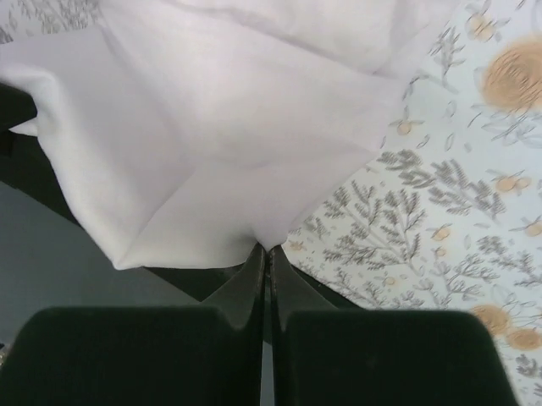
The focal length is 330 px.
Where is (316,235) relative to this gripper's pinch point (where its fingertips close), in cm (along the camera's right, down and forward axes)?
(4.4, 0.8, 16.8)

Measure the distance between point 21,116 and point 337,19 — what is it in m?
0.199

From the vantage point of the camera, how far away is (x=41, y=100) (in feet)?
0.551

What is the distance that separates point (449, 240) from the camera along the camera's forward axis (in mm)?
285

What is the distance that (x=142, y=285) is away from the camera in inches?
16.38

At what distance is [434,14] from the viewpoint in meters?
0.214

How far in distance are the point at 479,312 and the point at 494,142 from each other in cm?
16.5

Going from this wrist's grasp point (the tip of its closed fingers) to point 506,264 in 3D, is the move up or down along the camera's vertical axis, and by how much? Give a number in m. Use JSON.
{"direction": "down", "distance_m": 0.030}

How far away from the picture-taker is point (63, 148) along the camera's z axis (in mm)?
173

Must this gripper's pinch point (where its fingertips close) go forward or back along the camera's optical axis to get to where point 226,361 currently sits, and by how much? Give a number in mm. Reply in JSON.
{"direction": "back", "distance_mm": 104}

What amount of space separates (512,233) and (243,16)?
27.0cm

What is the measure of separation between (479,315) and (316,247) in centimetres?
16.7

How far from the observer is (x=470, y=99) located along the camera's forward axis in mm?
232

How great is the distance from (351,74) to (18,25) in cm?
29.7

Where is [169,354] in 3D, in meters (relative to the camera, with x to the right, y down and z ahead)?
(-0.010, 0.014, 0.031)

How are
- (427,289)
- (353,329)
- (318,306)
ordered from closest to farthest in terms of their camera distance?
1. (353,329)
2. (318,306)
3. (427,289)

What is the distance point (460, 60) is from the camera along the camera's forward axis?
223 millimetres

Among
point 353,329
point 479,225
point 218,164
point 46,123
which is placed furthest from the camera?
point 479,225

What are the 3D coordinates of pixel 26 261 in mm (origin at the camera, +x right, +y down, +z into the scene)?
(-340, 77, 457)

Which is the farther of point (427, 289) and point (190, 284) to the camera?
point (190, 284)

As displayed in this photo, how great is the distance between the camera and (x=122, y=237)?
185mm

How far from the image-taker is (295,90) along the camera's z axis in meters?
0.246

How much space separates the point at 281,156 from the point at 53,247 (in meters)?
0.353

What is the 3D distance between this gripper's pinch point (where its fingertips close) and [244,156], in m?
0.119

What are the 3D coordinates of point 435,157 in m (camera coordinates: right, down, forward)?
(0.127, -0.038, 0.256)

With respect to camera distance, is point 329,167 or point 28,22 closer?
point 329,167

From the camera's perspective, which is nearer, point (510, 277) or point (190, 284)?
point (510, 277)
